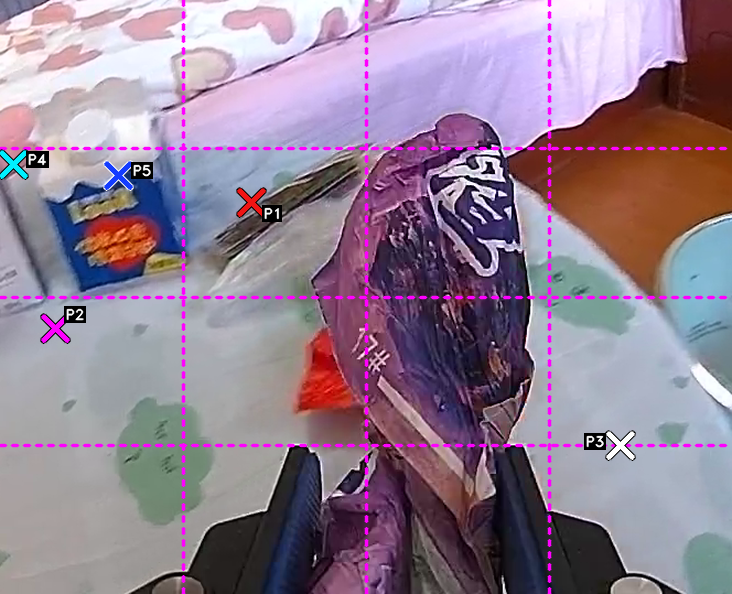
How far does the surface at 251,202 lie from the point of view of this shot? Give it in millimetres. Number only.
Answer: 433
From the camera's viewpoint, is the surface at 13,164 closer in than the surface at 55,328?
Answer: No.
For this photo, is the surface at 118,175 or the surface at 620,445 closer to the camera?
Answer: surface at 620,445
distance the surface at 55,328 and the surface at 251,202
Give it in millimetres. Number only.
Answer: 149
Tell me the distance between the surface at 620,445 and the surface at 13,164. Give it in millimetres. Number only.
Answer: 875
